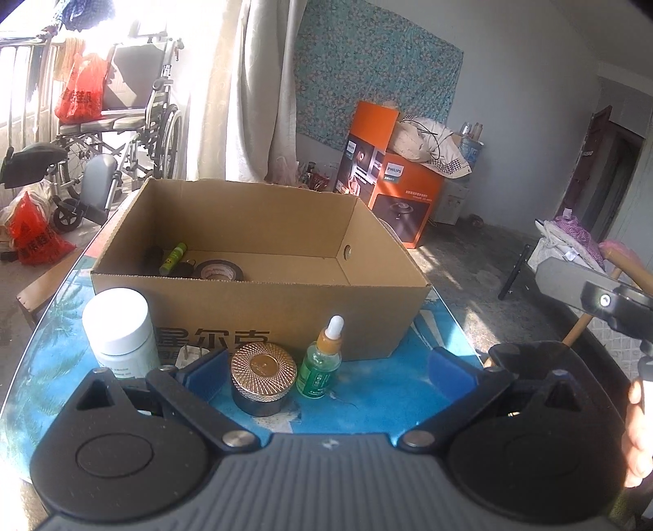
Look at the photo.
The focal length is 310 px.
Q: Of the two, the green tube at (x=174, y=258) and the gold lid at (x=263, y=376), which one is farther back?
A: The green tube is the farther one.
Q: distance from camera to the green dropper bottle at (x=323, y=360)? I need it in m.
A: That's 0.267 m.
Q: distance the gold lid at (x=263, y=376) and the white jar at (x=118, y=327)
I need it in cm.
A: About 12.8 cm, straight-line.
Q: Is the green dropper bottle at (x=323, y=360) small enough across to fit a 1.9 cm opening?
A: No
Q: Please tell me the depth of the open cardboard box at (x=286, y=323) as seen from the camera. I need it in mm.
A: Somewhere near 277 mm.
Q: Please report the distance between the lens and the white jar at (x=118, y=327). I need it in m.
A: About 0.169 m.
